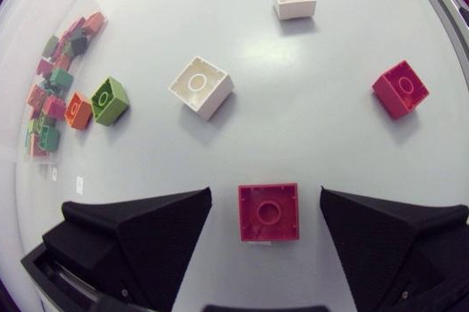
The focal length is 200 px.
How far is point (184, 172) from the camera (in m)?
0.131
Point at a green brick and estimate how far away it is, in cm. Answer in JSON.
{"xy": [108, 99], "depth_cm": 13.2}
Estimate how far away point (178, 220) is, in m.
0.070
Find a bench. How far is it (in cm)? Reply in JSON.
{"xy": [326, 131], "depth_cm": 12.9}
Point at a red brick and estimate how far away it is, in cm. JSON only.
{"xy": [268, 212], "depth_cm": 10.5}
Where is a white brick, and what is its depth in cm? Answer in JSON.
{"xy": [201, 85], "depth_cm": 12.1}
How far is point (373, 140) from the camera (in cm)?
12.4
